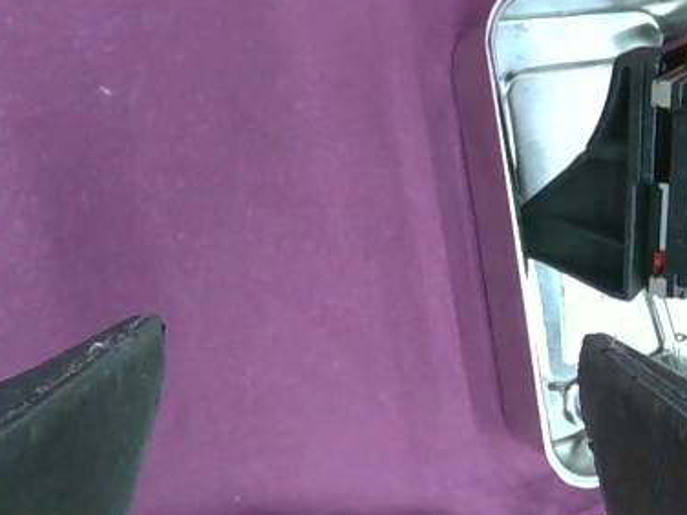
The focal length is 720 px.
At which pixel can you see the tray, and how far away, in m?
(552, 63), 0.37 meters
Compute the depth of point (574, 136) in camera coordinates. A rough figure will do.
~0.38 meters
